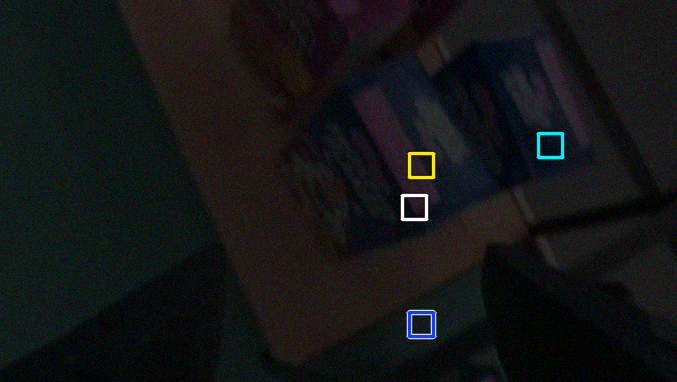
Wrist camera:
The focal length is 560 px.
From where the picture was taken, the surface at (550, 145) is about 10 in away.
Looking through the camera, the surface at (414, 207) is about 9 in away.
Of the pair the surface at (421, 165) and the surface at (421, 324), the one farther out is the surface at (421, 324).
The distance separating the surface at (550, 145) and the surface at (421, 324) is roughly 7 in.
